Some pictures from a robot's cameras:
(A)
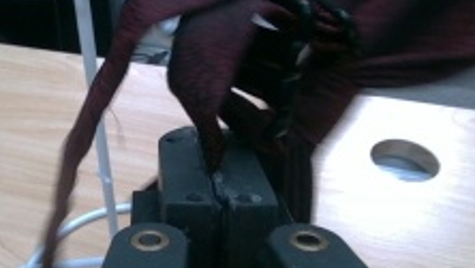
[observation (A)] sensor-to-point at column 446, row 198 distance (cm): 35.1
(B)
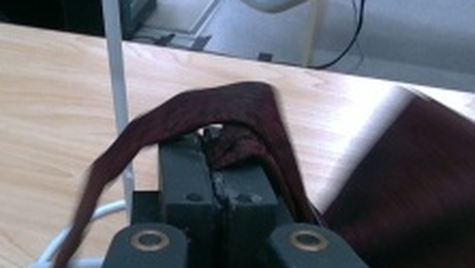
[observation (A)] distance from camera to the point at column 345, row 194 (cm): 34.9
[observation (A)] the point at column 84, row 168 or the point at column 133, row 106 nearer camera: point at column 84, row 168
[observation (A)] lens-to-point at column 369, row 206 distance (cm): 34.0
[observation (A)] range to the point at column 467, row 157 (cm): 38.9
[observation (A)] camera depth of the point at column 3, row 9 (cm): 128.6
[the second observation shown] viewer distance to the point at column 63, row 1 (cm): 136.8
